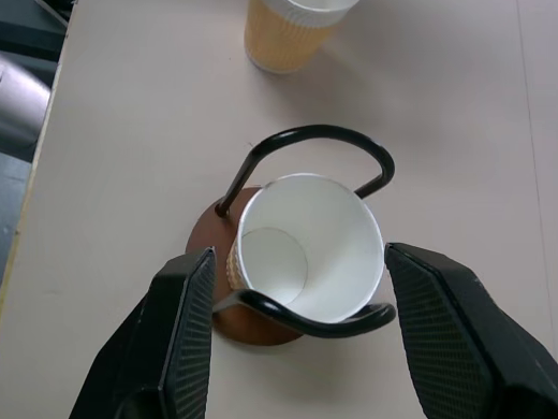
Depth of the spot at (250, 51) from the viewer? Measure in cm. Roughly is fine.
32
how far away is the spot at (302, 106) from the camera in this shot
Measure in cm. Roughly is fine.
33
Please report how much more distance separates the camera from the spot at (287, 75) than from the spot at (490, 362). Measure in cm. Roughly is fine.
27
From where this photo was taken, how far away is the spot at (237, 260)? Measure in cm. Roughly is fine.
19
